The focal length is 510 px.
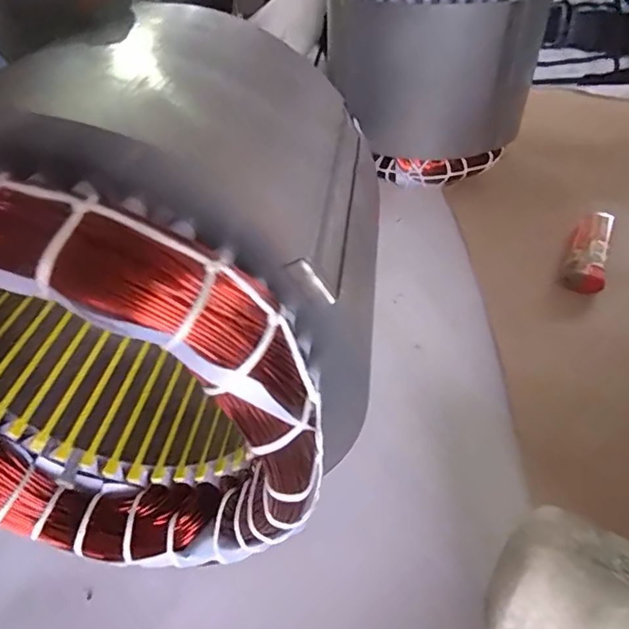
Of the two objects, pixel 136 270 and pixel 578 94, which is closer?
pixel 136 270

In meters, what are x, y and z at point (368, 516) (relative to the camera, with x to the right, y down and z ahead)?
(0.021, 0.080, 0.205)

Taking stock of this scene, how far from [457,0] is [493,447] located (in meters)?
0.274

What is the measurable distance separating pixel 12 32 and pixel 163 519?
21.1 centimetres

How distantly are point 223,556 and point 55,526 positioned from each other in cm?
6.1

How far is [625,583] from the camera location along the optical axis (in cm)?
14.1

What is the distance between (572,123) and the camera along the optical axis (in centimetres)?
46.4

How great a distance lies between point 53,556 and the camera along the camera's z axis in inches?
7.52

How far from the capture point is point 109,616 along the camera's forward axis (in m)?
0.177

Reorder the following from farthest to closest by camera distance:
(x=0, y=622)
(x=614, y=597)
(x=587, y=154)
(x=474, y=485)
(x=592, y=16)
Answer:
(x=592, y=16)
(x=587, y=154)
(x=474, y=485)
(x=0, y=622)
(x=614, y=597)

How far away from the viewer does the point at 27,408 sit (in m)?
0.181

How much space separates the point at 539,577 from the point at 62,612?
0.157 meters

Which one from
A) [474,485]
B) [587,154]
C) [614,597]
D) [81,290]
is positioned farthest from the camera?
[587,154]

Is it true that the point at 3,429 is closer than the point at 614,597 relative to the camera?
No

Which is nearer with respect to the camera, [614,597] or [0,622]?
[614,597]

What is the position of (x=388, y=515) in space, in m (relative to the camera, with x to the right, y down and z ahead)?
(0.029, 0.080, 0.205)

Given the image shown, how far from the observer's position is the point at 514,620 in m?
0.147

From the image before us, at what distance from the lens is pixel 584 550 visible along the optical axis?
5.84 inches

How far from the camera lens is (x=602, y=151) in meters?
0.448

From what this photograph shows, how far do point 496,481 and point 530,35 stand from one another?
290 millimetres

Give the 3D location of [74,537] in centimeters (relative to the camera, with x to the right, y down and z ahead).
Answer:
(-8.2, 7.6, 17.4)

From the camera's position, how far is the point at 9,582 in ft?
0.605

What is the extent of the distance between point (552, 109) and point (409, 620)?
447mm
